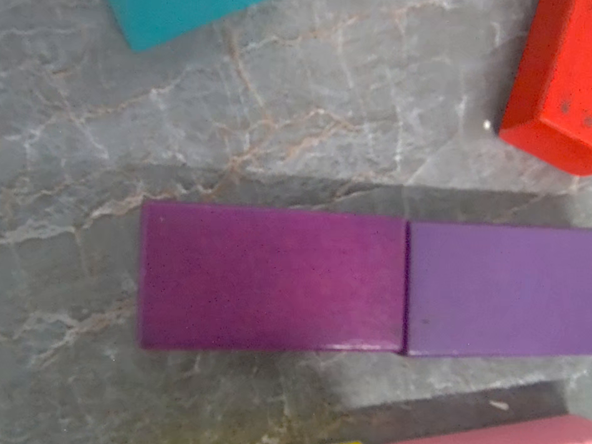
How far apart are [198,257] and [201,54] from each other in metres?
0.05

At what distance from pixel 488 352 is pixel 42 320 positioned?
0.10 meters

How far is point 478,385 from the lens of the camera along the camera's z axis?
118 mm

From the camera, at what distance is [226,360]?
9.9 centimetres

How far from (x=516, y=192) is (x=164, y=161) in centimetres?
9.6

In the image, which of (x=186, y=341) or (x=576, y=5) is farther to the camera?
(x=576, y=5)

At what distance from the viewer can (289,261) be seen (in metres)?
0.09

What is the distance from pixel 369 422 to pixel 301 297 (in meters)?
0.04

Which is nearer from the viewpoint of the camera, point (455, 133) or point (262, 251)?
point (262, 251)

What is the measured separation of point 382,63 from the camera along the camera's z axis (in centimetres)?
11.6

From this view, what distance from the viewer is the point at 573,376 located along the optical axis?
0.419ft

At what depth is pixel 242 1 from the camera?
10.1 cm

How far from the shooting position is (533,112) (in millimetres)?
113

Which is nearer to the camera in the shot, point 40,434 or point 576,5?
point 40,434

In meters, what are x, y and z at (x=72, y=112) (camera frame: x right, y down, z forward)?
(-0.052, -0.023, 0.092)

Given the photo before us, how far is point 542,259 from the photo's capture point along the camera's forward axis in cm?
10.8

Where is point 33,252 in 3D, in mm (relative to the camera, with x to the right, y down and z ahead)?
(-60, 6, 88)

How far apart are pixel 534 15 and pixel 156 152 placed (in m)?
0.11

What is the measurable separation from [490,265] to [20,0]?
0.399 ft

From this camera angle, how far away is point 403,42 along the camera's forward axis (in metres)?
0.12

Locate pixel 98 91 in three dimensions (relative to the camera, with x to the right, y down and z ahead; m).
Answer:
(-0.046, -0.028, 0.094)
